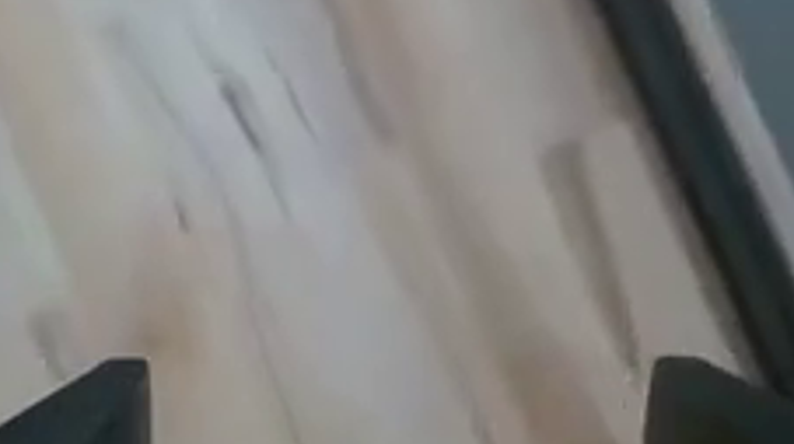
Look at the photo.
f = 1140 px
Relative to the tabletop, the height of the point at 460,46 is 0 centimeters.
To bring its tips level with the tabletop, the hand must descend 31 centimeters.
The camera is 42 centimeters above the tabletop.
